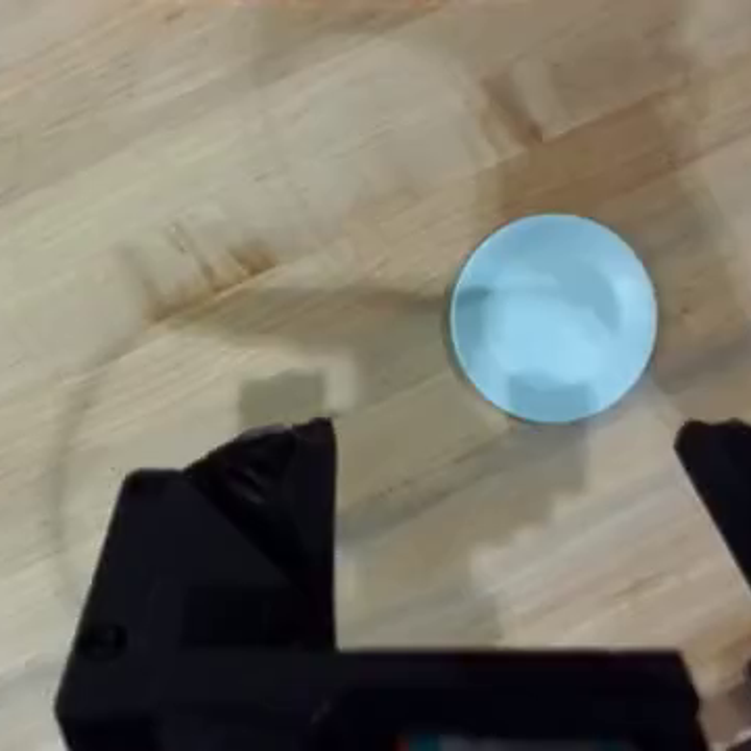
the light blue plate width (real): 11.7 cm
